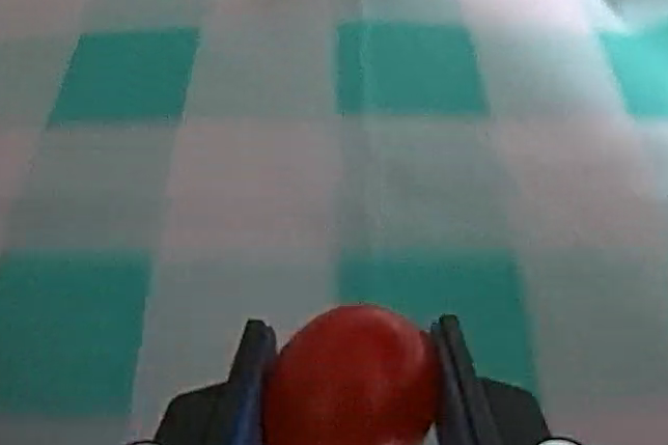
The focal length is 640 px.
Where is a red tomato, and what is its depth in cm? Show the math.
Position in the image: (349, 400)
Opposite edges: (275, 365), (423, 439)
Apparent size = √((423 − 275)² + (439 − 365)²) = 165 px
Actual size ≈ 2.8 cm
Distance from the camera = focal length × actual size / apparent size = 640 × 2.8 / 165 = 10.9 cm
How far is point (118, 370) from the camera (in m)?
0.166
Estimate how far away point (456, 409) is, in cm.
9.0
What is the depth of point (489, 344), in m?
0.173
